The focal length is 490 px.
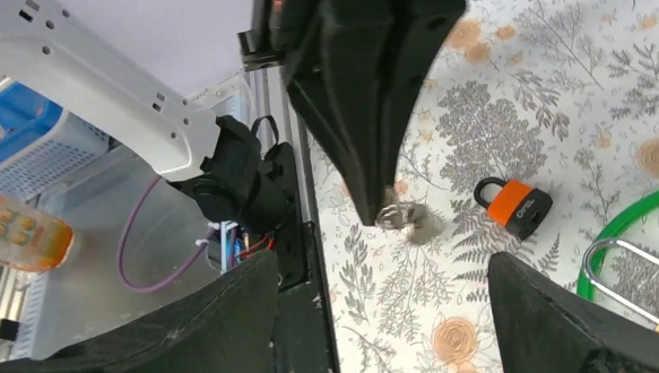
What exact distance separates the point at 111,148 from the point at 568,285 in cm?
76.9

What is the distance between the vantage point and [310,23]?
0.552ft

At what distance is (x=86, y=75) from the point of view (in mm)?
381

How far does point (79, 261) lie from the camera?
76.6 centimetres

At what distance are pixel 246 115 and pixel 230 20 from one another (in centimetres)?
14.1

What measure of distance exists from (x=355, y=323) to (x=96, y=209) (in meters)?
0.529

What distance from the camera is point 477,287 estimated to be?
16.53 inches

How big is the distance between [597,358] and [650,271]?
1.164ft

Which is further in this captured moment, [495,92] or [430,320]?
[495,92]

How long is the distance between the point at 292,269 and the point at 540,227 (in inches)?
10.26

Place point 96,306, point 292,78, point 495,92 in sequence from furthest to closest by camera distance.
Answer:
point 96,306
point 495,92
point 292,78

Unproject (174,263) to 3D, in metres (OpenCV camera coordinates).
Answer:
(-0.196, 0.100, 0.649)

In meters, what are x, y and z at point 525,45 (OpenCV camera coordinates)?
(0.216, -0.155, 0.521)

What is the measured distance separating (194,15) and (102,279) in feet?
1.287

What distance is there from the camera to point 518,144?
466 mm

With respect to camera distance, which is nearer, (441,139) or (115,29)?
(441,139)

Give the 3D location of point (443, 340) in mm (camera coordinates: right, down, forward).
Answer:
(99, 134, 413)

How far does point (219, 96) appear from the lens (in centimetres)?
78.7

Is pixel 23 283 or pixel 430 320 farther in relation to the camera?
pixel 23 283

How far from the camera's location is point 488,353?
387 millimetres

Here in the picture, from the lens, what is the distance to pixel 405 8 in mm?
160

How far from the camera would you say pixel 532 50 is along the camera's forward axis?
0.512 meters

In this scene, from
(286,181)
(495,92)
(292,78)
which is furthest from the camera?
(286,181)
